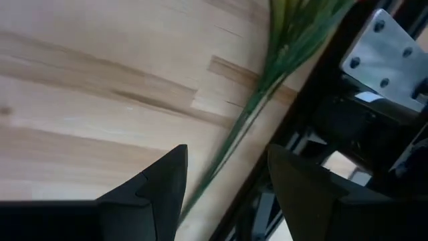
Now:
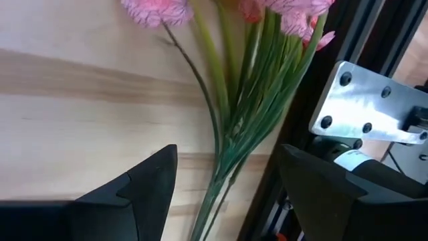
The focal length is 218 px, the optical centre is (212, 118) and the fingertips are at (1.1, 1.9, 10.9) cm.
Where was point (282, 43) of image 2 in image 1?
out of view
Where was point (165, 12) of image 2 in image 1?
out of view
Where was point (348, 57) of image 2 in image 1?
[385, 6]
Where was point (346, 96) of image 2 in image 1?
[376, 44]
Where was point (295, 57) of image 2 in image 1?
out of view
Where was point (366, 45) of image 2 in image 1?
[404, 2]
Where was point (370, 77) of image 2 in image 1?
[399, 34]
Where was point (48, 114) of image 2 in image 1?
out of view
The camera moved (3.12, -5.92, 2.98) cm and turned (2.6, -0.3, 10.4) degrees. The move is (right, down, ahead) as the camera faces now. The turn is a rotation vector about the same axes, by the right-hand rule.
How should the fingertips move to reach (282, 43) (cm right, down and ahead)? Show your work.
Same point in image 1: out of view, so can't triangulate
Estimated depth ≈ 11.4 cm
Right of the camera = (x - centre x) * depth / focal length = (282 - 212) * 11.4 / 218 = 3.7 cm
Down from the camera = (y - centre y) * depth / focal length = (43 - 118) * 11.4 / 218 = -3.9 cm
Offset = (right, down, depth) - fingertips = (3.7, -3.9, 11.4) - (1.1, 1.9, 10.9) = (2.6, -5.8, 0.5) cm
Between the fingers? no
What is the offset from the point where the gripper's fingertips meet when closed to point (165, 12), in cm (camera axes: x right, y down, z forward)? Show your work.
Same point in image 1: out of view, so can't triangulate
Estimated depth ≈ 9.9 cm
Right of the camera = (x - centre x) * depth / focal length = (165 - 212) * 9.9 / 218 = -2.1 cm
Down from the camera = (y - centre y) * depth / focal length = (12 - 118) * 9.9 / 218 = -4.8 cm
Offset = (right, down, depth) - fingertips = (-2.1, -4.8, 9.9) - (1.1, 1.9, 10.9) = (-3.2, -6.7, -1.0) cm
Between the fingers? no
